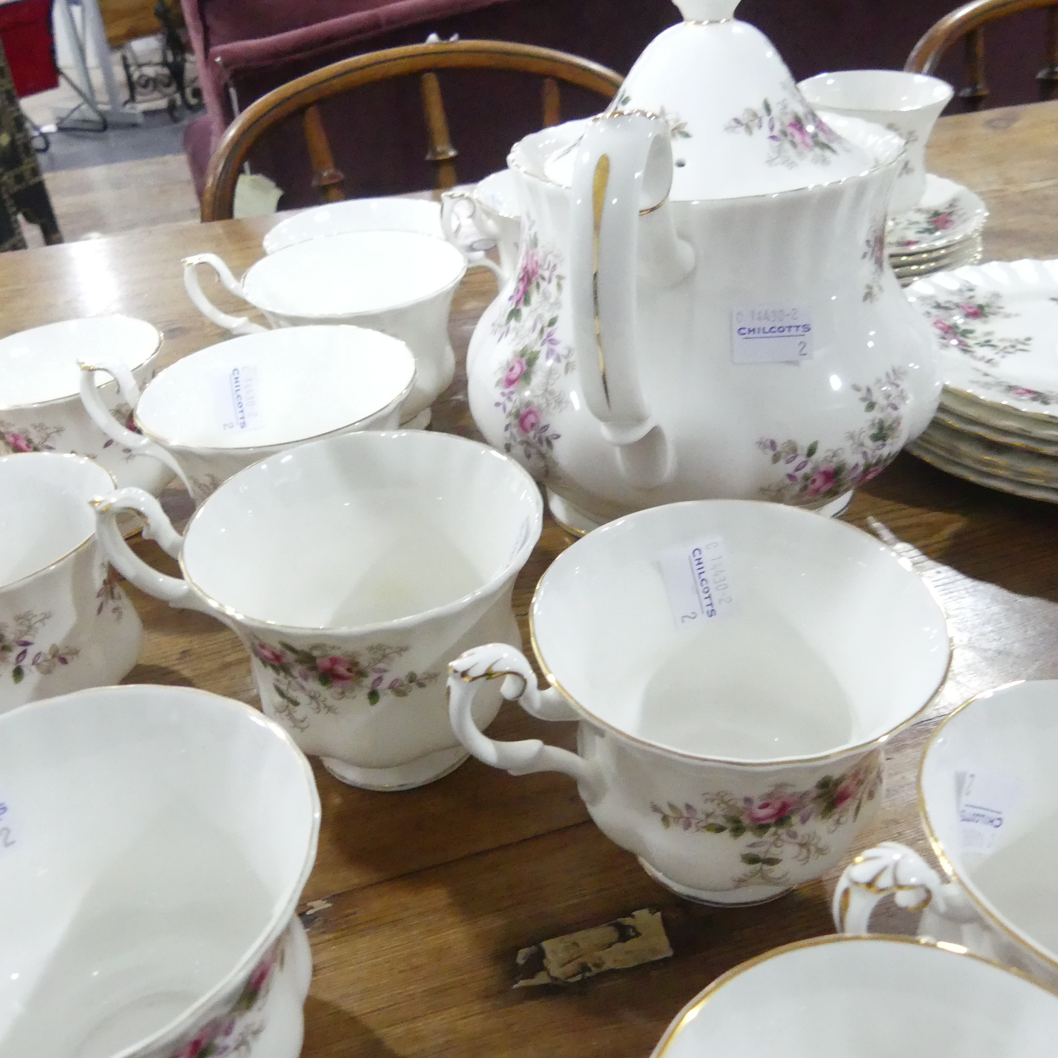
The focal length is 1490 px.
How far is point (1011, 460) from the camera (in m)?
0.406
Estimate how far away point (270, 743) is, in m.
0.304
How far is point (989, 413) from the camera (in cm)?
40.5
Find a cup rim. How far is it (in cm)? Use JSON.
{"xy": [735, 760], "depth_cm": 28.7}
